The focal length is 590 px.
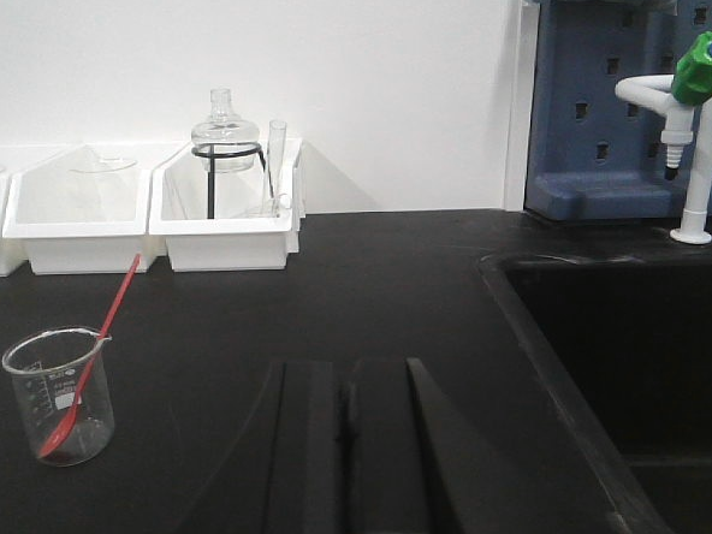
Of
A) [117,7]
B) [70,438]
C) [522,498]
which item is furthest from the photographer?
[117,7]

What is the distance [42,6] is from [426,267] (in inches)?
23.61

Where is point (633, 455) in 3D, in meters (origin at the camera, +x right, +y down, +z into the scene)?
(0.335, 0.227, 0.742)

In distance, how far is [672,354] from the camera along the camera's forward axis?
2.302 ft

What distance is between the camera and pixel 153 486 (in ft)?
1.20

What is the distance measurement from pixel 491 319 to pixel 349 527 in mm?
493

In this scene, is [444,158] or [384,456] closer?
[384,456]

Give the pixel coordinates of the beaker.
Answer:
(60,391)

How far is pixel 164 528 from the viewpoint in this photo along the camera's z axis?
0.34 meters

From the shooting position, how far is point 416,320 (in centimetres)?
55.4

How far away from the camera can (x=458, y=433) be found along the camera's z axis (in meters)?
0.09

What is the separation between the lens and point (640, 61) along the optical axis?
778 mm

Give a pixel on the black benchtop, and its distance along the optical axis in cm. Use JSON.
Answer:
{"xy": [359, 290], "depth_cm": 62.0}

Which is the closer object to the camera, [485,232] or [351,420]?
[351,420]

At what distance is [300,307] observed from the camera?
1.927ft

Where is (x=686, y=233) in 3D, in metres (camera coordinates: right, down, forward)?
(0.394, -0.040, 0.725)

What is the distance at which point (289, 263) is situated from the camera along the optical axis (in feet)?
2.28

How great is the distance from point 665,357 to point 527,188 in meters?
0.28

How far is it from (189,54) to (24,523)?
625 millimetres
